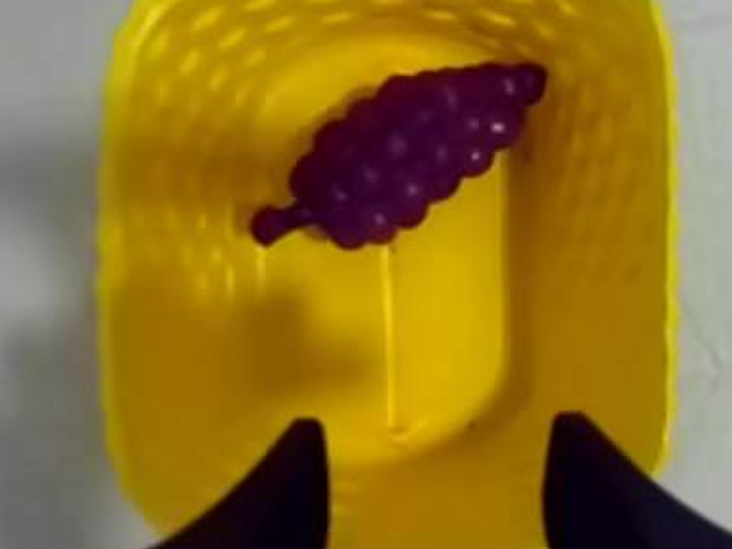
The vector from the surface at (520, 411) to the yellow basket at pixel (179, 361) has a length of 153 mm.
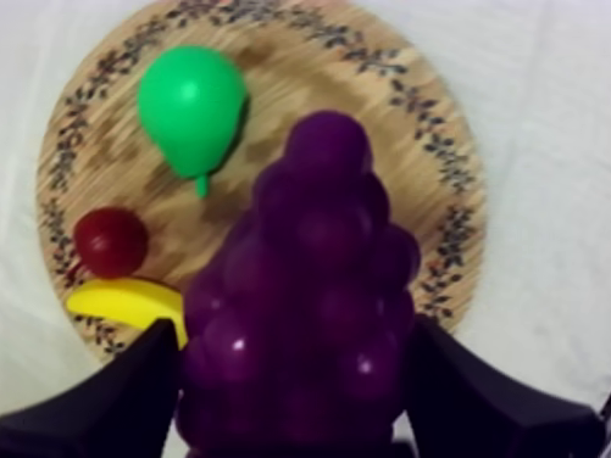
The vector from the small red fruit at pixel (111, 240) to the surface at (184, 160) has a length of 75 mm.
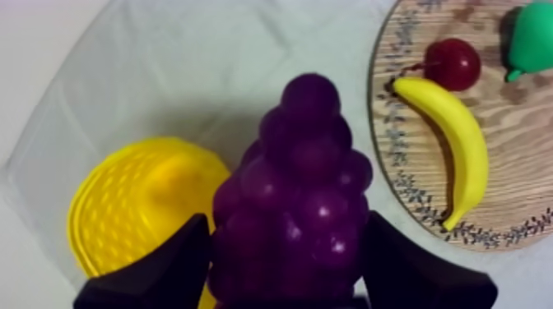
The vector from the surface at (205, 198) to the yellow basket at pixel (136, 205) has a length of 94 mm.
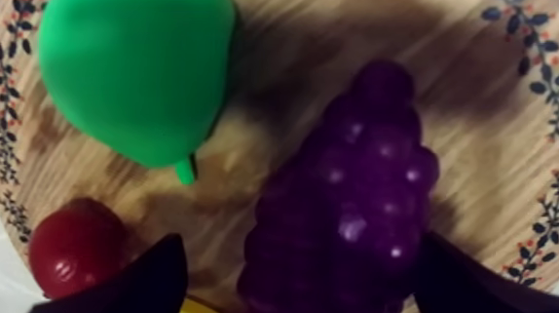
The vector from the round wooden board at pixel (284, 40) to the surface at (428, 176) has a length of 73 mm.
